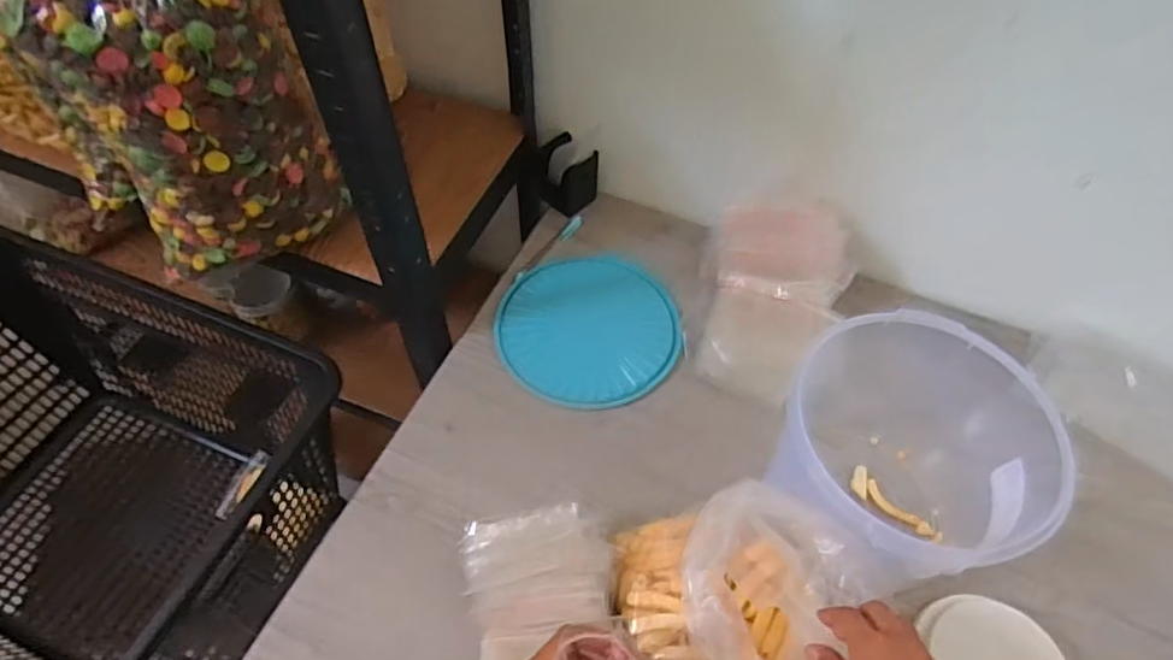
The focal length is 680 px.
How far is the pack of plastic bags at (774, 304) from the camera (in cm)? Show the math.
Opposite edges: (774, 202), (774, 405)
True size ≈ 22.1 cm
Apparent size = 405 - 202 = 203 px
Depth = focal length * true size / apparent size = 680 * 22.1 / 203 = 74.0 cm
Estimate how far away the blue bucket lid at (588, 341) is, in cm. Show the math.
Opposite edges: (493, 334), (684, 334)
True size ≈ 22.0 cm
Apparent size = 684 - 493 = 191 px
Depth = focal length * true size / apparent size = 680 * 22.0 / 191 = 78.3 cm
